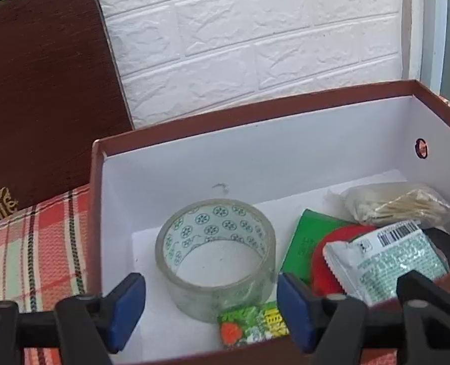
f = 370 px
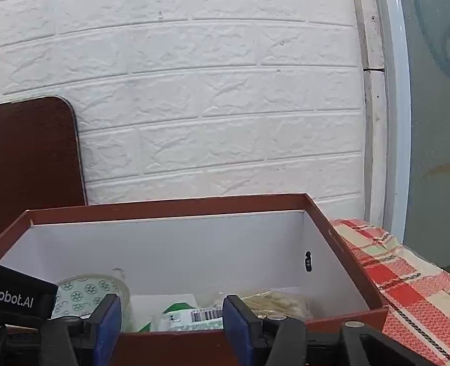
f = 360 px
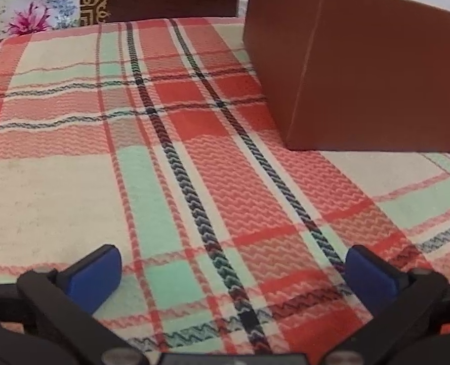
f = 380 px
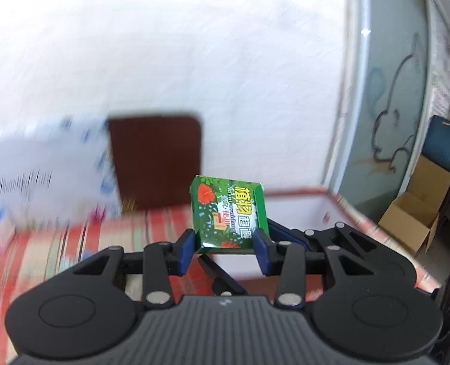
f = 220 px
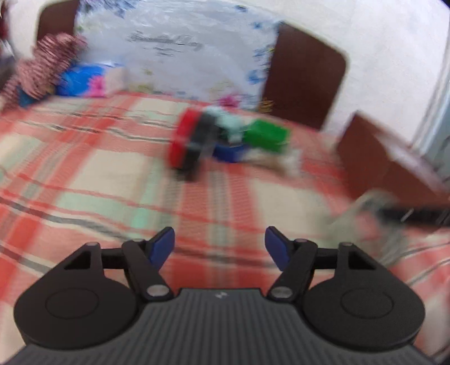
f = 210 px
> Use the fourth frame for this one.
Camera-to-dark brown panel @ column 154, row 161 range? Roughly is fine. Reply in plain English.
50 cm, roughly.
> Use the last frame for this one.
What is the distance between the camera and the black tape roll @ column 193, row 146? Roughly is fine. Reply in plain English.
Its depth is about 20 cm.
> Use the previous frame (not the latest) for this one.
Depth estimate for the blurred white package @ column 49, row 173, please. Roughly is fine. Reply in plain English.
About 40 cm from the camera.
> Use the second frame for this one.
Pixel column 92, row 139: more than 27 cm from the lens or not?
Yes.
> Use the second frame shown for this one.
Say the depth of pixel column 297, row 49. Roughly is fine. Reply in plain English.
Approximately 56 cm.
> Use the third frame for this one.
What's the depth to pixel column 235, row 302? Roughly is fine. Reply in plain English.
It's about 15 cm away.
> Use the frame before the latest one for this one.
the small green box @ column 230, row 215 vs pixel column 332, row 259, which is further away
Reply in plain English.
The small green box @ column 230, row 215 is further away.
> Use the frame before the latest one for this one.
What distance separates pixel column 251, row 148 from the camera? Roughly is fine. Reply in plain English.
Depth: 63 cm.
